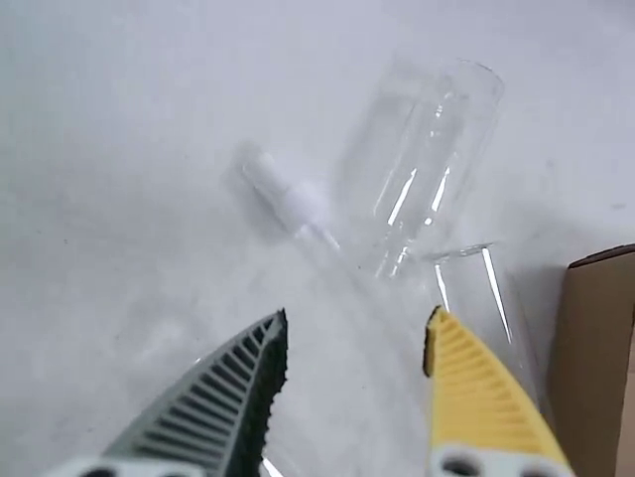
Camera distance of point 433,133? Reply in plain English. Answer: From the viewpoint of this photo, point 433,133 is 24.6 cm away.
Need to know the nearer one: point 174,151 or point 417,71. Reply in plain English. Answer: The nearer to the camera, of point 174,151 and point 417,71, is point 174,151.
Give the depth of point 612,22 relative to the camera. Reply in plain English. Answer: From where the picture was taken, point 612,22 is about 28.7 cm away.
Please tell me the depth of point 350,110 as seen from the camera. Reply in plain English. Answer: Relative to the camera, point 350,110 sits at a depth of 23.9 cm.
Distance of point 269,103 from the lens? Reply in plain English. Answer: Along the camera's viewing axis, point 269,103 is 23.1 cm out.
How far is point 417,71 away from point 350,110? Reply in plain English. Answer: The actual distance between point 417,71 and point 350,110 is close to 4.8 cm.
Point 269,103 from point 433,133, distance? Reply in plain English. Answer: The Euclidean distance from point 269,103 to point 433,133 measures 9.0 cm.
Distance, point 370,127 to point 174,151? Reply in plain English. Answer: The straight-line distance between point 370,127 and point 174,151 is 10.2 cm.
